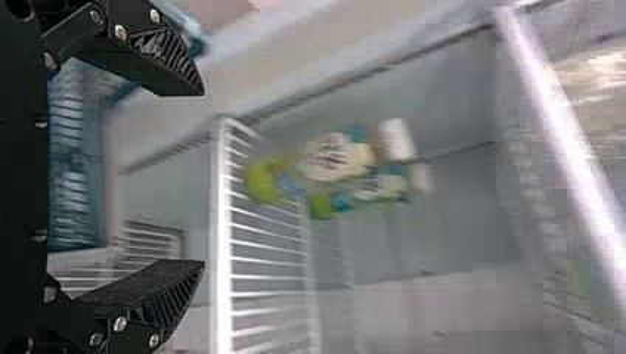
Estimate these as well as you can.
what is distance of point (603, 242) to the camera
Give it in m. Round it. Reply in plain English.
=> The estimated depth of point (603, 242) from the camera is 0.17 m.
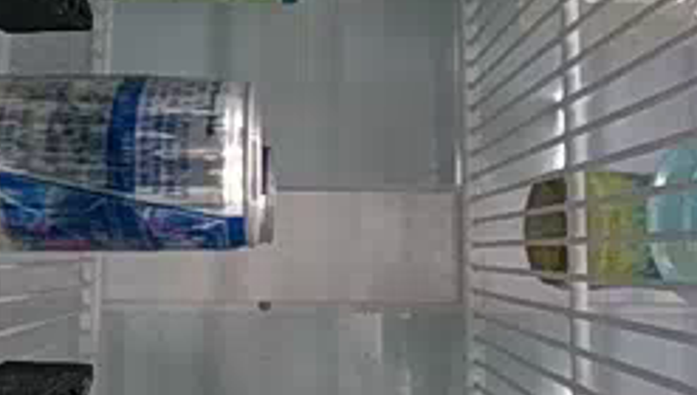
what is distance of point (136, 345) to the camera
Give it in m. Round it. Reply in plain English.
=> The estimated depth of point (136, 345) from the camera is 0.45 m.
